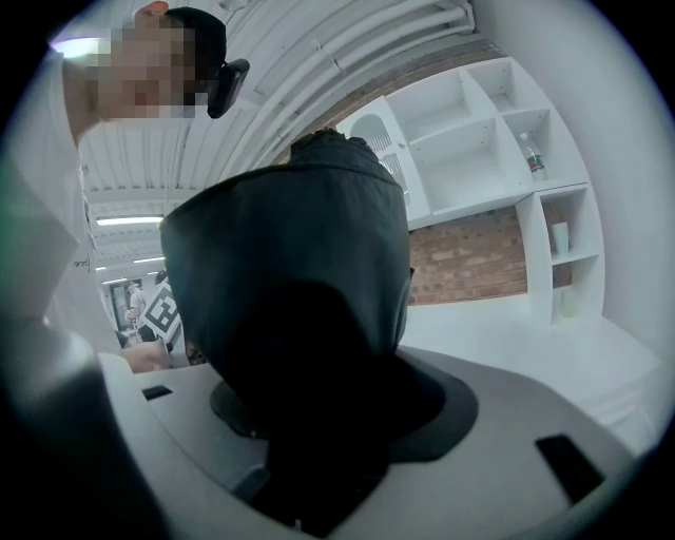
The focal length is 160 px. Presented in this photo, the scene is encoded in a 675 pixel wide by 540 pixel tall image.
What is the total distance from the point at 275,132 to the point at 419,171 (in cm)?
146.2

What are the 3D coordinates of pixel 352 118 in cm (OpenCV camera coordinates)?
(5.9, -76.7, 64.5)

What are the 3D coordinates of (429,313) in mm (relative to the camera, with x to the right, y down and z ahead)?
(473, 247, 775)

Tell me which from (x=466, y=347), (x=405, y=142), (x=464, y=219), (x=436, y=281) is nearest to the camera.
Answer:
(x=466, y=347)

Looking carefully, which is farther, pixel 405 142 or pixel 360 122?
pixel 360 122

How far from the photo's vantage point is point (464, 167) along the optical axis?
595mm

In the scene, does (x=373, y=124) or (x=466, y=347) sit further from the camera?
(x=373, y=124)

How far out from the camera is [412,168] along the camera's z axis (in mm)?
538

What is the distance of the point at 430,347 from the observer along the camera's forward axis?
536 millimetres

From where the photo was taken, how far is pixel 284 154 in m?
1.475

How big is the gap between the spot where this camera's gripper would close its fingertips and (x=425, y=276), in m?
0.900

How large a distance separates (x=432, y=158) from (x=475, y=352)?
853 mm

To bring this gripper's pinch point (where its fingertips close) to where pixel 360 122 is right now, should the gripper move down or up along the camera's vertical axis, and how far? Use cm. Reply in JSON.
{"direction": "up", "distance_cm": 77.6}

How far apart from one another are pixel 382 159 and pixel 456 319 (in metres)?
0.808

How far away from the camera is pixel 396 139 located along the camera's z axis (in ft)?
1.808

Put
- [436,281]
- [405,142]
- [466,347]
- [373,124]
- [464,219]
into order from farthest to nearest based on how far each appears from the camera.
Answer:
1. [436,281]
2. [464,219]
3. [373,124]
4. [405,142]
5. [466,347]

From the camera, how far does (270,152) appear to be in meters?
1.443

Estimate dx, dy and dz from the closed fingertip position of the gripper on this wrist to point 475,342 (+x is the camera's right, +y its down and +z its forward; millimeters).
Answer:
(501, 223, 350)

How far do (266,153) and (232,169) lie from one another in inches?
18.93

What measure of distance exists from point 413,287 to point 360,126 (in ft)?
3.051

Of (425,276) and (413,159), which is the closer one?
(413,159)

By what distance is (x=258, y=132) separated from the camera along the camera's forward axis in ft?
3.727

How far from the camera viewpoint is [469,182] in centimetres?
59.6

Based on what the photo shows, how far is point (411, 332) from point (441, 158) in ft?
2.865

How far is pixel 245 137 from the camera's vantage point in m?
1.132

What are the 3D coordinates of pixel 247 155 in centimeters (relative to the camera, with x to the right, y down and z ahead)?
(-101.9, -121.9, 138.1)
